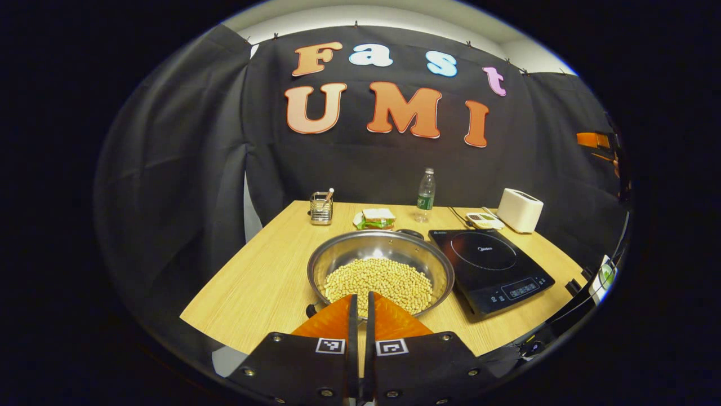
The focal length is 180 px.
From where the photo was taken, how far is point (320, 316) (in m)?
0.10

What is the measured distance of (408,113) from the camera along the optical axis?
703 mm

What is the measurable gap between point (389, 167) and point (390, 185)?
0.337ft

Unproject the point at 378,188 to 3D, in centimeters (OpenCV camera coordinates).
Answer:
(8.9, -10.9, 89.0)

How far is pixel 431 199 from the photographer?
626mm

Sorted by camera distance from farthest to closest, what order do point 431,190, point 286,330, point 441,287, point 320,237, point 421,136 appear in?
point 421,136 > point 431,190 > point 320,237 > point 441,287 > point 286,330

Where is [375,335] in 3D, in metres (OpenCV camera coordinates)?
(0.009, 0.087, 0.082)

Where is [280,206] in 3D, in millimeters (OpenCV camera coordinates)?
(-457, -11, 964)

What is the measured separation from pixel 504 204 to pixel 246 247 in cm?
100.9

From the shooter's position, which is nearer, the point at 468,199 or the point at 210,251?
the point at 210,251

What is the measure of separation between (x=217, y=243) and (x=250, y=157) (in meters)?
0.53

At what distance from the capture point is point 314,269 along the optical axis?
0.946ft

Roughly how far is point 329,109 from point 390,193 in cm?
56.7

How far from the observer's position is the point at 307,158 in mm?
855

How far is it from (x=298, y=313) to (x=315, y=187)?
2.505 ft

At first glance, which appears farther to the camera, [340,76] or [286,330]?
[340,76]

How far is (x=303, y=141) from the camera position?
81.5 centimetres

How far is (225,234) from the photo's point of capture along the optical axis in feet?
2.31

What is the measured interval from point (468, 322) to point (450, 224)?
48.8 centimetres

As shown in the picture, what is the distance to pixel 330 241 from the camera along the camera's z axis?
35.3cm

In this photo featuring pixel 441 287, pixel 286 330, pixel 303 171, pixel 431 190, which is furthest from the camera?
pixel 303 171

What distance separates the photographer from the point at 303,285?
0.32 metres

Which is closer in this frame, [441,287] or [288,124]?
[441,287]
